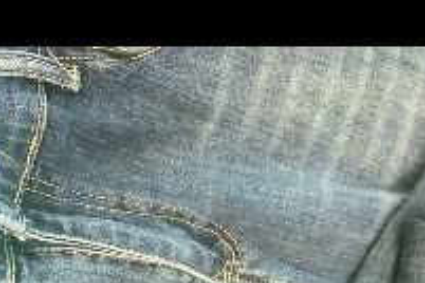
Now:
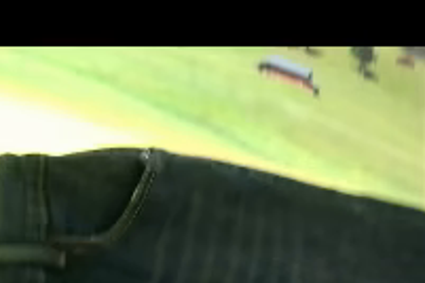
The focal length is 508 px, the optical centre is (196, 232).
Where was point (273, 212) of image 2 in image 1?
out of view
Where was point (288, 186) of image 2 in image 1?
out of view
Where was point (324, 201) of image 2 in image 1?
out of view
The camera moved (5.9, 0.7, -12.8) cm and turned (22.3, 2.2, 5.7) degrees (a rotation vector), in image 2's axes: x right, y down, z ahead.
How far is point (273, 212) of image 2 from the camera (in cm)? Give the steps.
Same point in image 1: out of view, so can't triangulate
Depth by eye ≈ 48.0 cm
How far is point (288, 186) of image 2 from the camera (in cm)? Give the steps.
Same point in image 1: out of view, so can't triangulate
Depth by eye ≈ 49.3 cm
